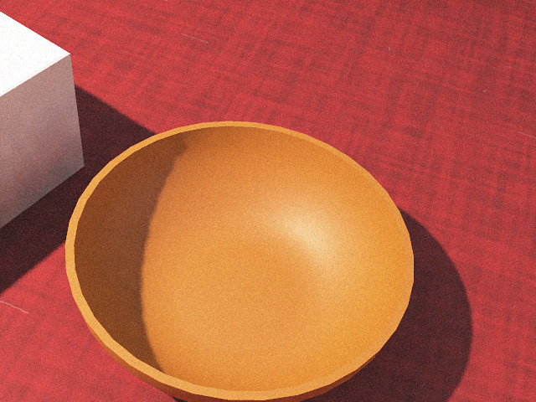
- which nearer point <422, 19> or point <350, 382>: point <350, 382>
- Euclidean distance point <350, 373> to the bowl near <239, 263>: 84 mm
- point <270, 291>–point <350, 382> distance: 48 mm
